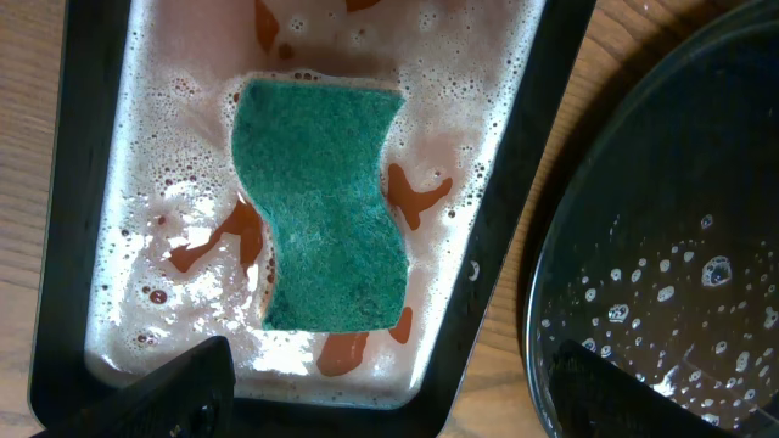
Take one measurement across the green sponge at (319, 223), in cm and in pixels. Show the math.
Real span ≈ 11.2 cm
Edges: (315, 83), (323, 332)
Apparent span = √((323 - 315)² + (332 - 83)²) = 249 px
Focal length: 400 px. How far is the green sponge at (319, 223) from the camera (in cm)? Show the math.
Depth = focal length × real span / apparent span = 400 × 11.2 / 249 = 18.0 cm
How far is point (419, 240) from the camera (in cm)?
21.2
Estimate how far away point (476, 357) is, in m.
0.25
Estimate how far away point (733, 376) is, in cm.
30.3
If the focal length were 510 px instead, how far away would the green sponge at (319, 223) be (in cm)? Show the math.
Depth = focal length × real span / apparent span = 510 × 11.2 / 249 = 22.9 cm
